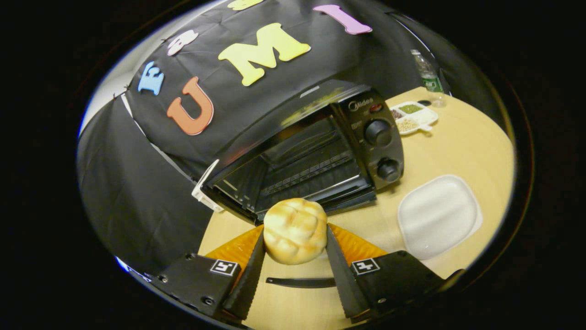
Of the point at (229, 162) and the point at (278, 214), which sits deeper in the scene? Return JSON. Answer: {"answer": "point at (229, 162)"}
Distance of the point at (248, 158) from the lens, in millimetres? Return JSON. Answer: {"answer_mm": 208}
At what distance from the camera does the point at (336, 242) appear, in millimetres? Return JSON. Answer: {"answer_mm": 96}
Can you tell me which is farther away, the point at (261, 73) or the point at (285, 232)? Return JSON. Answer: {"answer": "point at (261, 73)"}
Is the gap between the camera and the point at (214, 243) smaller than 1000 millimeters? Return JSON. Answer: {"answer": true}
